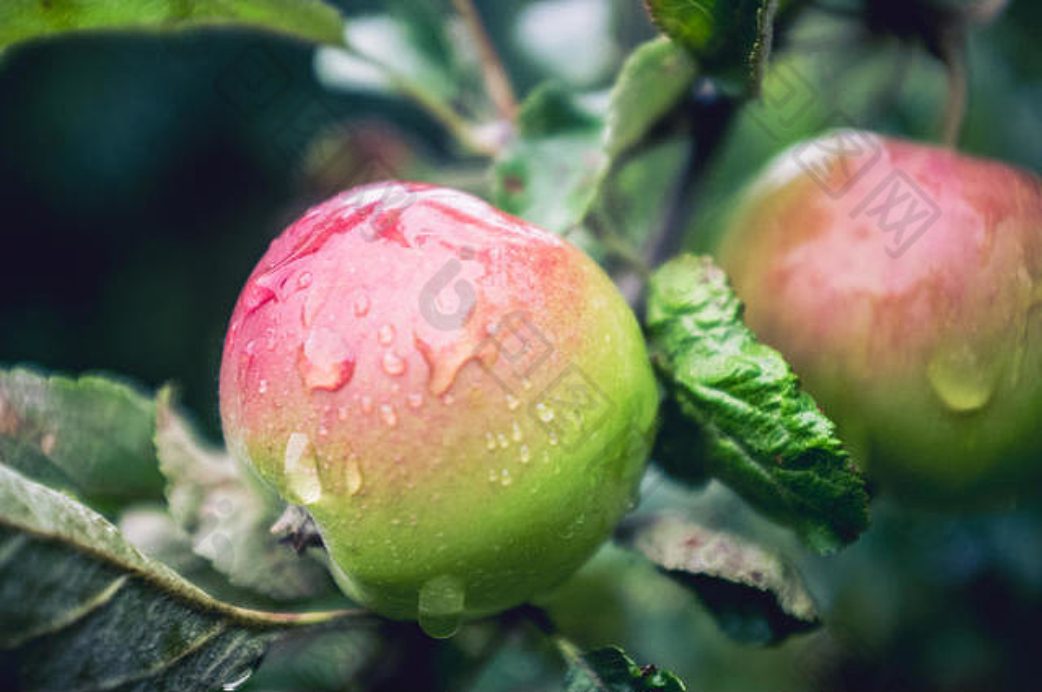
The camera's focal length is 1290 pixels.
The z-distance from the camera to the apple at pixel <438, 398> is 17.8 centimetres.
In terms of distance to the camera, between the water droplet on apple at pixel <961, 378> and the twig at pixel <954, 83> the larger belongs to the twig.
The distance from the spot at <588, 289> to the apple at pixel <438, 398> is 3.1 centimetres.
